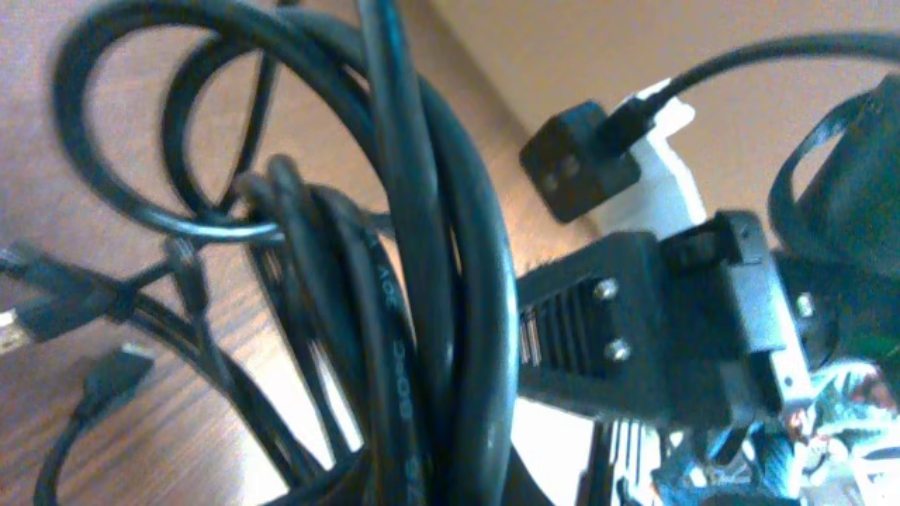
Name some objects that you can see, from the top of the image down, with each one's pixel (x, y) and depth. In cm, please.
1. black cable connector: [580, 159], 19.0 cm
2. black cable connector: [113, 381], 21.5 cm
3. black cable: [47, 482], 18.5 cm

